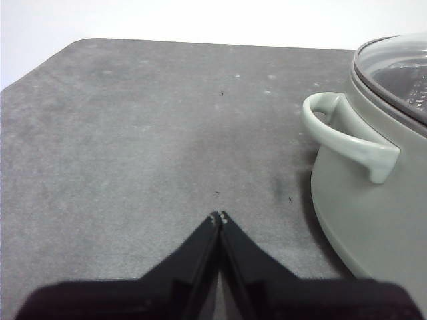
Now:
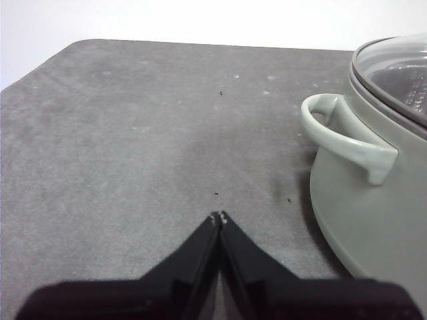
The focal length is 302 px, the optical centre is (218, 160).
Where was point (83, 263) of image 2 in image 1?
[84, 261]
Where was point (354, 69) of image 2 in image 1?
[356, 68]
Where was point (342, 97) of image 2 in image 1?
[343, 95]
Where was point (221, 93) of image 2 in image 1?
[221, 92]
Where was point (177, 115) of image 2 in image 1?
[178, 114]
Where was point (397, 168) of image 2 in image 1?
[399, 167]
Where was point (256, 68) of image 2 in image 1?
[257, 67]
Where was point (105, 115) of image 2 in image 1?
[105, 114]
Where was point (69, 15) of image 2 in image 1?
[69, 14]
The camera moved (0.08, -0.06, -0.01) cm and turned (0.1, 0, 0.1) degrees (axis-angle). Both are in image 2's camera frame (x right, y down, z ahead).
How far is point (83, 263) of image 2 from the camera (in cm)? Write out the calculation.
Same point in image 1: (84, 261)
Lens distortion: small
Corrected for the turn = (84, 261) rotated by (-0.1, 0, -0.1) degrees = (84, 262)
Shift in x = 84 − 83 = 1 px, too small to triangulate
Depth ≈ 23.5 cm
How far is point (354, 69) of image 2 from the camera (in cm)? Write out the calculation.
Same point in image 1: (356, 68)
Lens distortion: small
Corrected for the turn = (356, 68) rotated by (-0.1, 0, -0.1) degrees = (356, 68)
Shift in x = 356 − 354 = 2 px, too small to triangulate
Depth ≈ 21.4 cm
